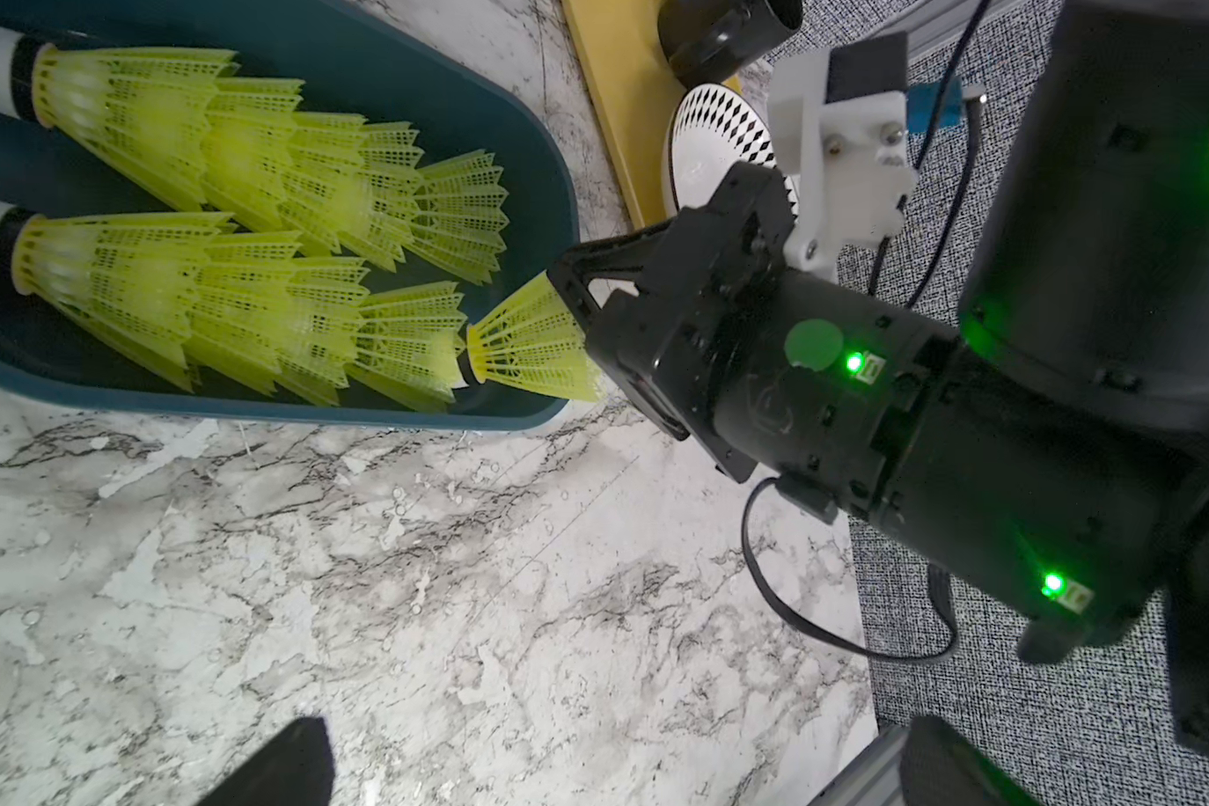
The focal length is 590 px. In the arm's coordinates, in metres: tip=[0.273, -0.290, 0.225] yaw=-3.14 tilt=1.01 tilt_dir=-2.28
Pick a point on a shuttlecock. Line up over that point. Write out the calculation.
Shuttlecock: at (116, 269)
Spot straight below the gripper: (229, 631)
Gap right in the image ≈ -0.058 m
Gap up in the image ≈ 0.116 m
Image right, in the arm's axes = (cos(yaw), sin(yaw)) = (cos(-3.14), sin(-3.14)) = (-1.000, -0.002)
Image up, in the arm's axes = (-sin(yaw), cos(yaw)) = (0.002, -1.000)
Move = gap right × image right + gap up × image up = -0.058 × (-1.000, -0.002) + 0.116 × (0.002, -1.000) = (0.058, -0.116) m
Target = tip + move = (0.273, -0.290) + (0.058, -0.116) = (0.331, -0.406) m
Length of the move = √(0.058² + (-0.116)²) = 0.130 m
Lined up already (within 0.02 m)? 0.130 ≥ 0.02, so no
